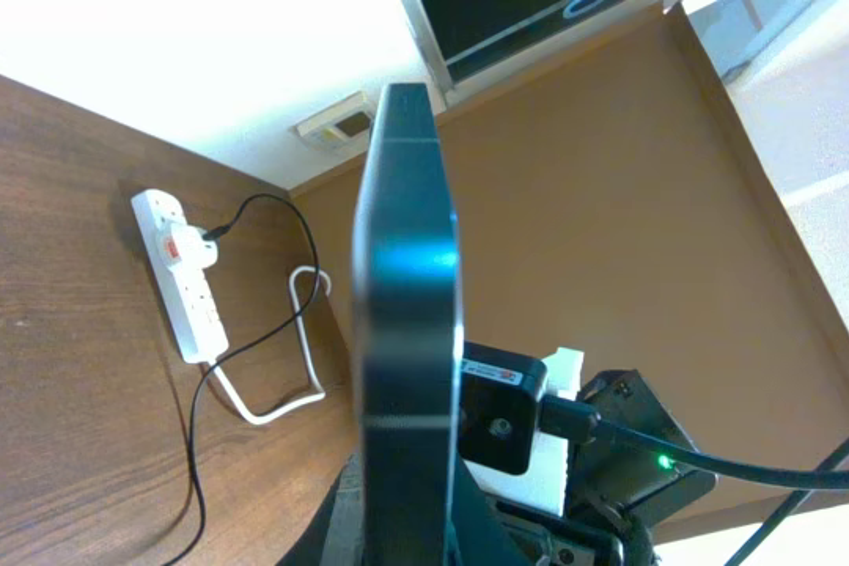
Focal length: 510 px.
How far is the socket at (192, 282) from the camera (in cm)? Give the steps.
Real size ≈ 20.4 cm
Opposite edges: (162, 192), (217, 356)
Size in pixels = √((217 - 162)² + (356 - 192)²) = 173 px
Distance = focal length × real size / size in pixels = 510 × 20.4 / 173 = 60.1 cm
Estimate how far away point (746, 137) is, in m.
0.78
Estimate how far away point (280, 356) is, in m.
0.76
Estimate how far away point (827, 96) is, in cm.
166.0
